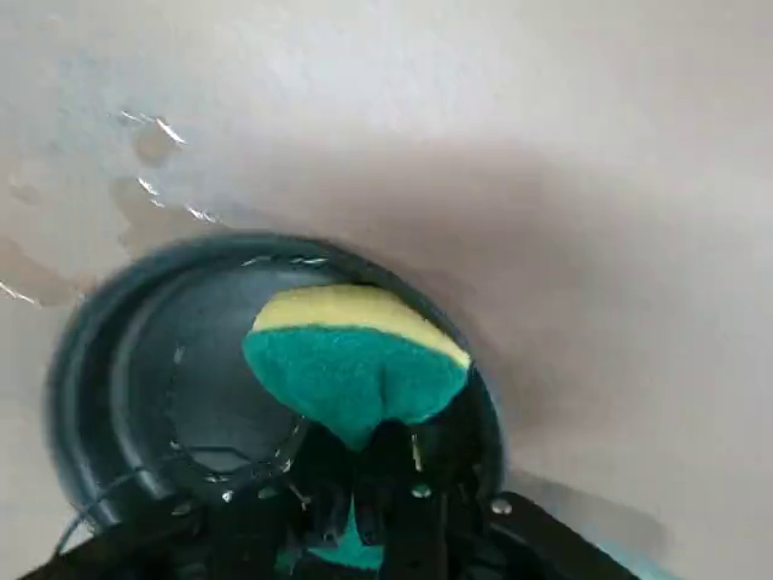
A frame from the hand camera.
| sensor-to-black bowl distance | 7 inches |
